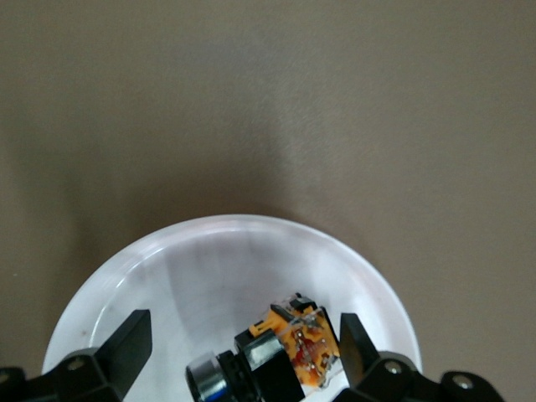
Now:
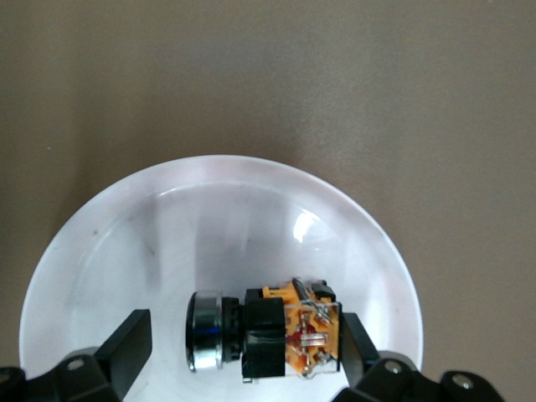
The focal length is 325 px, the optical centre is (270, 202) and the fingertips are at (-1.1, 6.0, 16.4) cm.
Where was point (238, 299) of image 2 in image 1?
[231, 351]
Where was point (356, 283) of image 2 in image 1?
[332, 286]
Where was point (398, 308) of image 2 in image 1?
[378, 297]
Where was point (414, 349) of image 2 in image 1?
[405, 331]
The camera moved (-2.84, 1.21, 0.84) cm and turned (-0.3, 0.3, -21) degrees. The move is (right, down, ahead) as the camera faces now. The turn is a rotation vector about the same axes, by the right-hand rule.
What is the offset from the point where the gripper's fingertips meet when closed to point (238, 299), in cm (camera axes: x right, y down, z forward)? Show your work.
Same point in image 1: (231, 351)
Lens distortion: small
Without the rotation = (231, 351) rotated by (0.3, -0.3, 21) degrees = (179, 325)
Shift in x = 179 − 238 = -59 px
Pixels from centre = 179 − 270 = -91 px
Depth = (focal length × move right − pixels from centre × move ahead) ÷ shift = (325 × (-2.84) − (-91) × 0.84) ÷ (-59) = (-923 − (-76.44)) ÷ (-59) = -846.56 ÷ (-59) = 14.3 cm
Right of the camera = (x − centre x) × depth ÷ focal length = (238 − 270) × 14.3 ÷ 325 = -1.4 cm
Down from the camera = (y − centre y) × depth ÷ focal length = (299 − 202) × 14.3 ÷ 325 = 4.3 cm
From the fingertips = (right, down, depth) − fingertips = (-1.4, 4.3, 14.3) − (-1.1, 6.0, 16.4) = (-0.3, -1.7, -2.1) cm
Between the fingers? no
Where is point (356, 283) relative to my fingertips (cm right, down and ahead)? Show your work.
Same point in image 1: (332, 286)
Lens distortion: small
Without the rotation = (332, 286) rotated by (0.3, -0.3, 21) degrees = (296, 300)
Shift in x = 296 − 356 = -60 px
Pixels from centre = 296 − 270 = 26 px
Depth = (focal length × move right − pixels from centre × move ahead) ÷ shift = (325 × (-2.84) − 26 × 0.84) ÷ (-60) = (-923 − 21.84) ÷ (-60) = -944.84 ÷ (-60) = 15.7 cm
Right of the camera = (x − centre x) × depth ÷ focal length = (356 − 270) × 15.7 ÷ 325 = 4.2 cm
Down from the camera = (y − centre y) × depth ÷ focal length = (283 − 202) × 15.7 ÷ 325 = 3.9 cm
From the fingertips = (right, down, depth) − fingertips = (4.2, 3.9, 15.7) − (-1.1, 6.0, 16.4) = (5.3, -2.1, -0.7) cm
Between the fingers? no
